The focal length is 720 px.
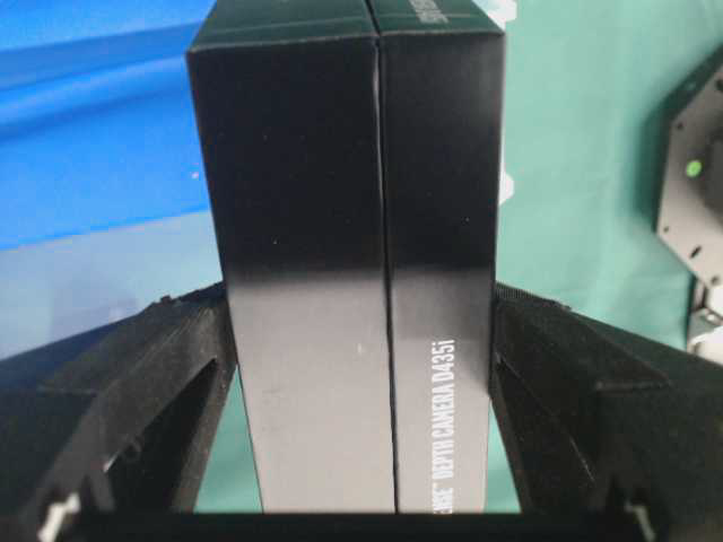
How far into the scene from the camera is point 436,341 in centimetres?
13.7

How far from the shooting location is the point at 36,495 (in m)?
0.089

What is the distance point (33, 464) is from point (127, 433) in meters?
0.015

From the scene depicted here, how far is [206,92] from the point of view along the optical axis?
0.109 m

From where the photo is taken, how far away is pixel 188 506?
0.432 ft

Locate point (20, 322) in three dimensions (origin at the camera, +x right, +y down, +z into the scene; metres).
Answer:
(-0.201, 0.035, 0.437)

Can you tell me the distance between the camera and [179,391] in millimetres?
123

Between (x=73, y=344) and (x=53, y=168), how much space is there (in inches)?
12.19

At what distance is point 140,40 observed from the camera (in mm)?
384

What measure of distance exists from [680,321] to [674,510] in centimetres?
58.8

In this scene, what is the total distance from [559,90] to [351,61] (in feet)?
1.415

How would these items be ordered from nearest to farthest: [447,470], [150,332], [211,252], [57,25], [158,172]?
[150,332]
[447,470]
[57,25]
[158,172]
[211,252]

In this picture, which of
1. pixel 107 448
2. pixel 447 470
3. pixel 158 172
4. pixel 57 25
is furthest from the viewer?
pixel 158 172

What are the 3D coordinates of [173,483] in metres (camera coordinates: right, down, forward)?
(-0.031, 0.038, 0.126)

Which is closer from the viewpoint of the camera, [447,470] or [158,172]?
[447,470]

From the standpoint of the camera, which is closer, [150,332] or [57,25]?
[150,332]

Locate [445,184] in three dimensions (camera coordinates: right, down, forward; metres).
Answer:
(0.016, -0.013, 0.120)

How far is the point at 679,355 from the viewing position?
0.106 metres

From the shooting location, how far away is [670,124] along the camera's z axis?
54.1 centimetres

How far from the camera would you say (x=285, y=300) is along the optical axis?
13.1 cm

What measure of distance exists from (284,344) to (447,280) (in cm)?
3.3

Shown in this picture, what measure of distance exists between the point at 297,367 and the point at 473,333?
34 millimetres

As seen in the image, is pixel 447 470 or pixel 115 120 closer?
pixel 447 470
